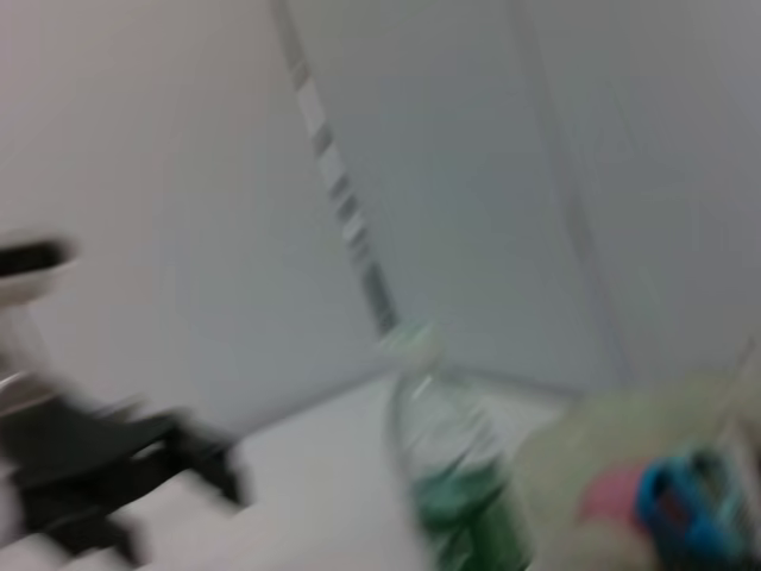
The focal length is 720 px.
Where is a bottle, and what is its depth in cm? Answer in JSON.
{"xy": [447, 455], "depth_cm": 39.0}
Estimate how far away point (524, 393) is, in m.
0.767
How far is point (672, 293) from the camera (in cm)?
54.7
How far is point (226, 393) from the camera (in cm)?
89.9
